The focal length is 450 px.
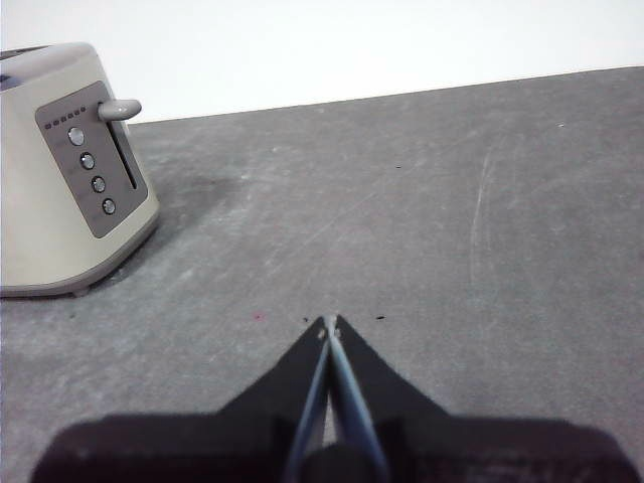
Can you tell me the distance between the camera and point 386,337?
0.29m

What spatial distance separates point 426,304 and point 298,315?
3.53 inches

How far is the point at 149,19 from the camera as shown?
725mm

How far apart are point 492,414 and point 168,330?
0.22m

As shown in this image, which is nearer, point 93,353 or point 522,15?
point 93,353

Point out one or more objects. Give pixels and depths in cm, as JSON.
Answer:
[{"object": "lever", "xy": [120, 108], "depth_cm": 36.6}]

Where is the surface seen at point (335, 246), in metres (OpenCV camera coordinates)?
(0.005, 0.005, 0.389)

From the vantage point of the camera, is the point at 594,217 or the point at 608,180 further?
the point at 608,180

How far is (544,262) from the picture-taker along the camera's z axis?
328mm

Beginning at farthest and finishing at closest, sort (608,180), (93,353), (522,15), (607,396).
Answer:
(522,15), (608,180), (93,353), (607,396)

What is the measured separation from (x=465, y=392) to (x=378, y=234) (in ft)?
0.57

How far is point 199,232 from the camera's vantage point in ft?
1.46

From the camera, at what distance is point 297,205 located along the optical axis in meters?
0.46

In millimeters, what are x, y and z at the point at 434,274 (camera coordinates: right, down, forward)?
(77, 25, 336)

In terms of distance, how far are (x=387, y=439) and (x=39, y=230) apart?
0.36 metres

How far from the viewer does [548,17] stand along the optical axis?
64.2 centimetres

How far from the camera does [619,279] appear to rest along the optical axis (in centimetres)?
30.1

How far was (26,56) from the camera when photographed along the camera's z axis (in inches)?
13.58
